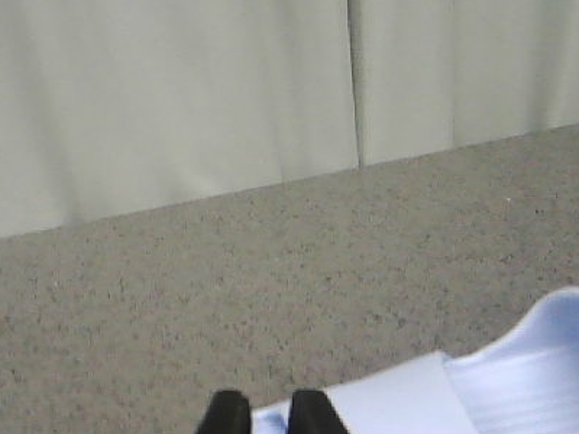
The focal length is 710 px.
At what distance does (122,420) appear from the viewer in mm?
378

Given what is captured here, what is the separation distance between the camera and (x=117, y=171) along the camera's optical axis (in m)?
0.58

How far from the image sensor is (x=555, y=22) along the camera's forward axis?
639mm

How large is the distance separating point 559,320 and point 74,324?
0.29 metres

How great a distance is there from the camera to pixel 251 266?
0.51 meters

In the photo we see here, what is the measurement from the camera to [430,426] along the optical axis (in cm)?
28.6

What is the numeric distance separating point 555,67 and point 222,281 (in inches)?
14.93

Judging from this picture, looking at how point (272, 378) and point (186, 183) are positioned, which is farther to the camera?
point (186, 183)

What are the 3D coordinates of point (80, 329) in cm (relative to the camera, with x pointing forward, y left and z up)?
(45.1, 13.4, -7.2)

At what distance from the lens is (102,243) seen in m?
0.55

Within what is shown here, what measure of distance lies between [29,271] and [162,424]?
0.20m

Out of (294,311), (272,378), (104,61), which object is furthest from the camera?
(104,61)

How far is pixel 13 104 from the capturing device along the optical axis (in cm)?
52.4

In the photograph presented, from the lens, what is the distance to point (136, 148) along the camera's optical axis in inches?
22.52

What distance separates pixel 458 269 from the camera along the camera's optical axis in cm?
48.9

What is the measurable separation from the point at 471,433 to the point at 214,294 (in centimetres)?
23.5

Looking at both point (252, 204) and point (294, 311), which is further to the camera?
point (252, 204)

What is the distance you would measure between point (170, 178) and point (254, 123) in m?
0.08

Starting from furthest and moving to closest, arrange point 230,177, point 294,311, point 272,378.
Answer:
point 230,177 → point 294,311 → point 272,378

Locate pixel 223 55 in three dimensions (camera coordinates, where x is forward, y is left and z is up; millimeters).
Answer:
(558, 51, 125)

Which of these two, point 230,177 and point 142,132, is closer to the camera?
point 142,132

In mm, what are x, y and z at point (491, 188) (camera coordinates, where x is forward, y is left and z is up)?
(591, -165, 23)

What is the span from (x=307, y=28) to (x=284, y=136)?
91mm
